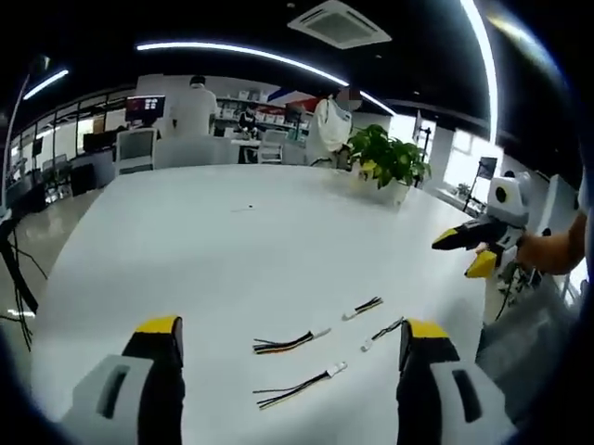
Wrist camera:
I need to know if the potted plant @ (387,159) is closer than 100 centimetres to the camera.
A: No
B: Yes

B: Yes

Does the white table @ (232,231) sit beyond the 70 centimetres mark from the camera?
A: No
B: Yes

A: No

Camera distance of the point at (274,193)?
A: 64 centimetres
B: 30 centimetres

A: 64 centimetres

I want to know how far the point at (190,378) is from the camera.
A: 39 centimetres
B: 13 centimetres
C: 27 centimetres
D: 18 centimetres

B: 13 centimetres

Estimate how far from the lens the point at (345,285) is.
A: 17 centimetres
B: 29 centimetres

B: 29 centimetres

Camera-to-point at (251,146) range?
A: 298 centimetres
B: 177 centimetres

A: 298 centimetres

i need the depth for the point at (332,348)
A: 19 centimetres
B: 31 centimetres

A: 19 centimetres

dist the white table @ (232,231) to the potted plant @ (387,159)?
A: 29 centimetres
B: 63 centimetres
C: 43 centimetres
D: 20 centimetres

B: 63 centimetres

